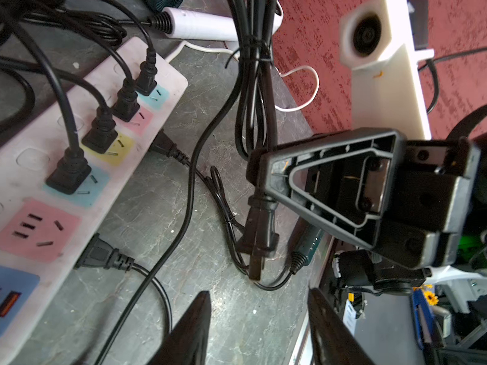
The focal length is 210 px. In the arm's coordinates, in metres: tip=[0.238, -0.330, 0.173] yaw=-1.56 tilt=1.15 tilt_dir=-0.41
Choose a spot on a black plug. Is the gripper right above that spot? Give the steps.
Black plug: pixel (259, 236)
Spot straight below the gripper: (148, 304)
Offset right in the image ≈ -0.008 m (as if seen from straight overhead; perspective puts the point's pixel right of the landing spot)
Offset up in the image ≈ 0.024 m
Image right, in the arm's axes = (cos(yaw), sin(yaw)) = (cos(-1.56), sin(-1.56)) = (0.011, -1.000)
Image up, in the arm's axes = (-sin(yaw), cos(yaw)) = (1.000, 0.011)
Move = offset right × image right + offset up × image up = -0.008 × (0.011, -1.000) + 0.024 × (1.000, 0.011) = (0.024, 0.008) m
Goal = tip + move = (0.238, -0.330) + (0.024, 0.008) = (0.262, -0.322) m
Distance to move = √(0.024² + 0.008²) = 0.025 m
Lined up (within 0.02 m)? 0.025 ≥ 0.02, so no
